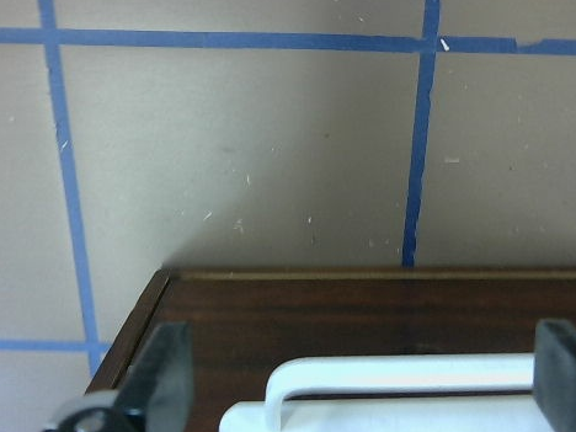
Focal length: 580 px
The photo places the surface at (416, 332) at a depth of 34.5 centimeters.
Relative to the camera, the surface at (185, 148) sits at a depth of 39.3 centimeters.
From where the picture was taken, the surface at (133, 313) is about 37.3 centimeters away.
